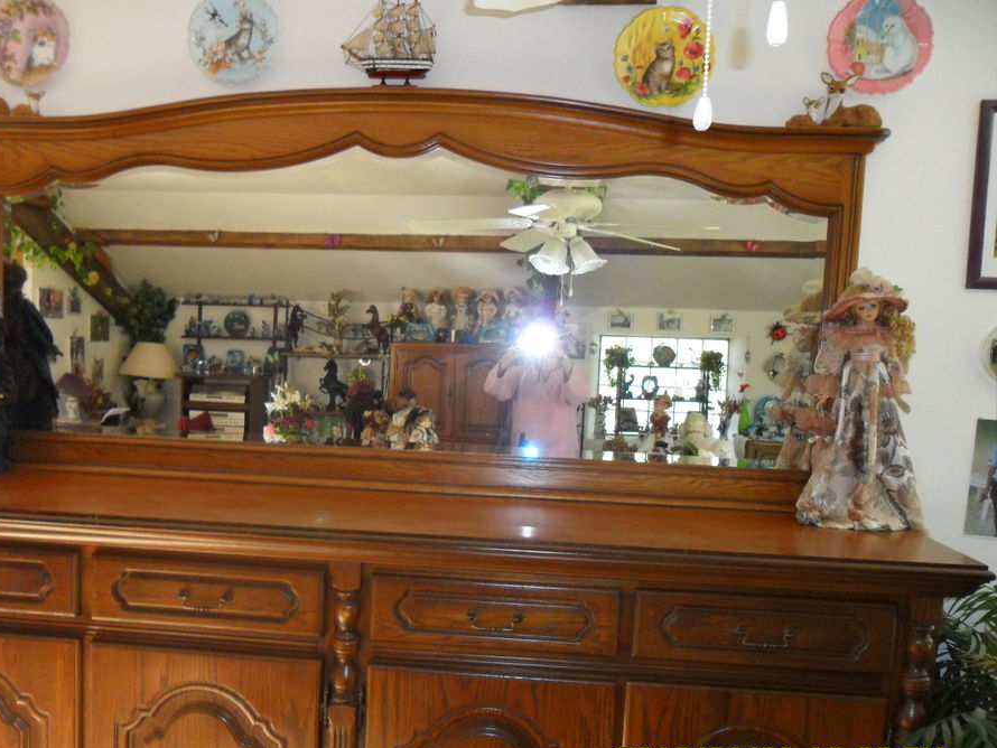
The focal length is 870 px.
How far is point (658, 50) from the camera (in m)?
1.833
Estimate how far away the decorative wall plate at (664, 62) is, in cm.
184.5
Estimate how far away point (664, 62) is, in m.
1.833
